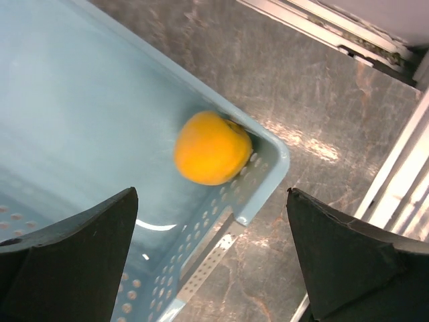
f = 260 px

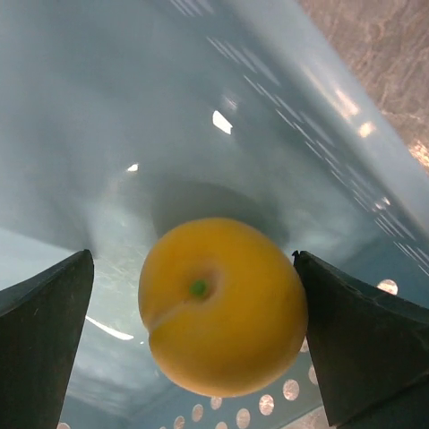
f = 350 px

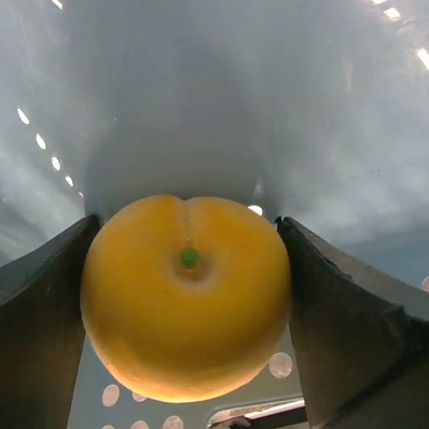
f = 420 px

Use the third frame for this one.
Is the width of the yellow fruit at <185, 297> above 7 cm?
nope
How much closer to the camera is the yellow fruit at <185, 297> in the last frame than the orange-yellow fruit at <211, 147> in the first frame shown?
9.2 cm
